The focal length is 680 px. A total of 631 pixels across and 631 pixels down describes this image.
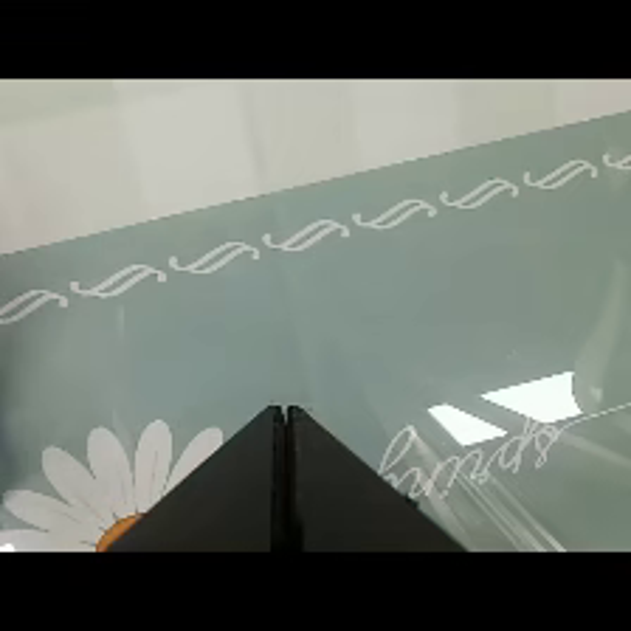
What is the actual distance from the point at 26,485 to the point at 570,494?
0.807ft

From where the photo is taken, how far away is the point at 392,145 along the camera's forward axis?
0.250m

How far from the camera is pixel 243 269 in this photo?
0.252m

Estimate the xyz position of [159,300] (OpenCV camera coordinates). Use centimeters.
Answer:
(-4.9, -1.0, 24.8)

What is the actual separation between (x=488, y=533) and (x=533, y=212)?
0.153 m

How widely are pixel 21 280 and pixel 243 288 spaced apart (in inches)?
3.08

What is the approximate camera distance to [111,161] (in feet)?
0.748

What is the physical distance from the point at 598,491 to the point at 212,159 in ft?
0.801

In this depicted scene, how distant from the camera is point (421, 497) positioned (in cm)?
30.5

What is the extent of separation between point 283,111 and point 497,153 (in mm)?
87

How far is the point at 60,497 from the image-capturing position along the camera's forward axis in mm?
263

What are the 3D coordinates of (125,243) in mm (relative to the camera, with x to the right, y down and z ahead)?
(-59, -29, 239)

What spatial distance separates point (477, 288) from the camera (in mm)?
279

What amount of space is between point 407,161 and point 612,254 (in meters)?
0.105

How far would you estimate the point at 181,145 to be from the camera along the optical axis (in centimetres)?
23.2

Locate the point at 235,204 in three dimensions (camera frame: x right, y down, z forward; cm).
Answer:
(-2.1, -4.4, 24.3)

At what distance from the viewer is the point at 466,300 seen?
0.279 metres

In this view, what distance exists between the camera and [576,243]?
0.283m
